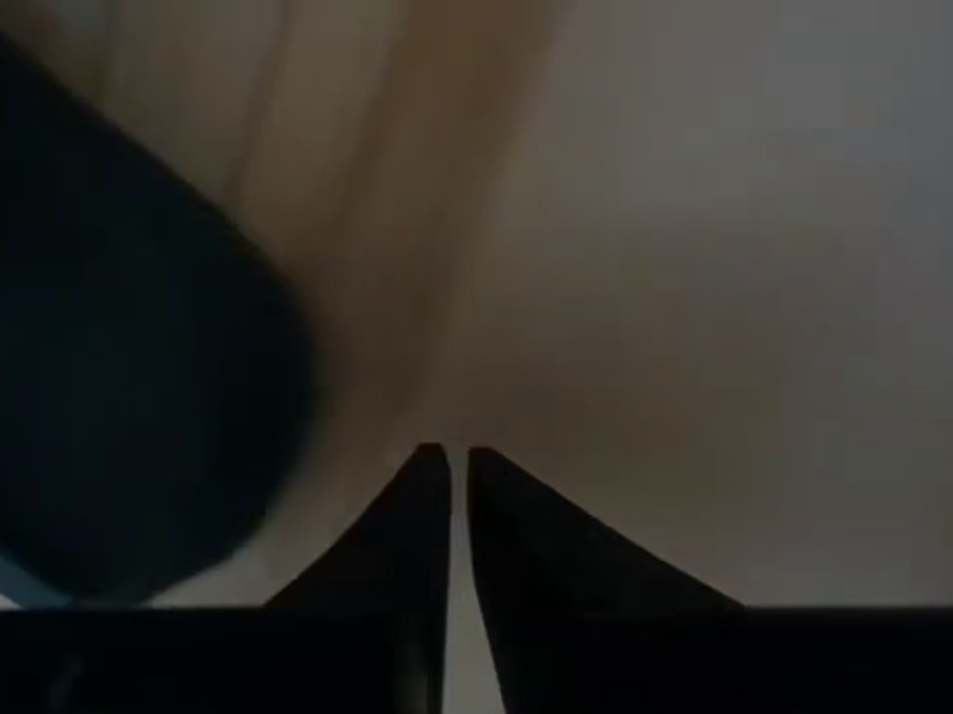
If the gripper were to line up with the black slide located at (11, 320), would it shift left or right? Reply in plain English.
Left.

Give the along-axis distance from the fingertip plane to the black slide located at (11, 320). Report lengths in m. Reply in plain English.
Close to 0.033 m.

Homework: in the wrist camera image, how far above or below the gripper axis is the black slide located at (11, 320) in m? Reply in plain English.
Nudge it 0.019 m up.

